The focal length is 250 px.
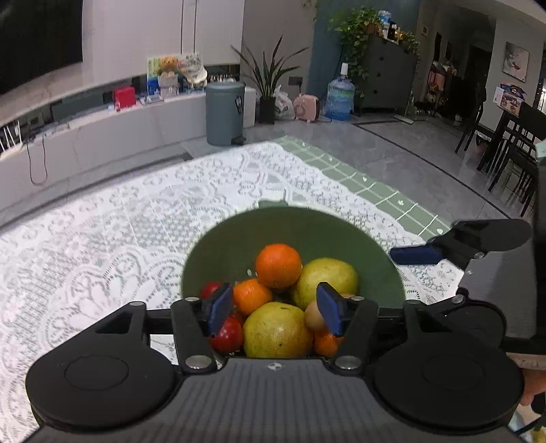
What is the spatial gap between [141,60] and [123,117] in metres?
0.47

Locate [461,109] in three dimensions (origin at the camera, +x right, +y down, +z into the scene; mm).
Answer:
(3670, -2314, 3577)

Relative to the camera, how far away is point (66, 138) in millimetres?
1066

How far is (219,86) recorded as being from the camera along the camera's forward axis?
4.422 feet

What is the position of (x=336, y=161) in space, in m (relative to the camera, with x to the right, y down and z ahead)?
(0.147, -0.157, 0.578)

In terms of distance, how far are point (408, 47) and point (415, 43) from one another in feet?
0.66

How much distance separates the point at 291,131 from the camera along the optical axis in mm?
1908

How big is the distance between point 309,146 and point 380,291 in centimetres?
48.6

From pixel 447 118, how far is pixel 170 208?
17.331 ft

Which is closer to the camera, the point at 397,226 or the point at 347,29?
the point at 397,226

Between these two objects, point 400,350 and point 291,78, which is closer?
point 400,350

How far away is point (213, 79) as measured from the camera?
1.69 metres

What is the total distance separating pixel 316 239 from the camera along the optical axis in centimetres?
29.2

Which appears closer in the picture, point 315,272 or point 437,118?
point 315,272

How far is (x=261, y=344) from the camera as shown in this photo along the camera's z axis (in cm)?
19.3

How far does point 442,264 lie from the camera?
0.35 m

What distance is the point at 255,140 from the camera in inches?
66.70
